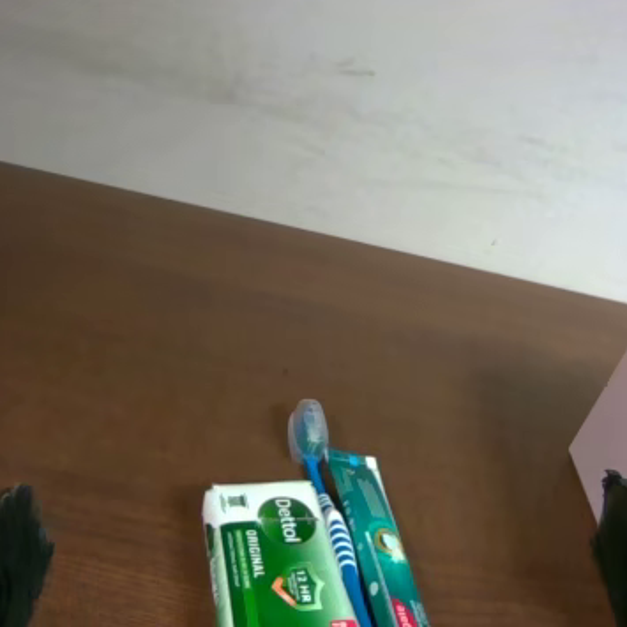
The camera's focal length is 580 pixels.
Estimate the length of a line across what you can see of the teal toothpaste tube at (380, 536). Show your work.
Physical span ≈ 2.3 cm
Edge pixels: (356, 545), (398, 531)
Span in the image = sqrt((398 - 356)^2 + (545 - 531)^2) = 44 px
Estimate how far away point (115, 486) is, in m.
0.296
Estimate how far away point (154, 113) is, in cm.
58.2
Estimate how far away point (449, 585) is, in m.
0.287
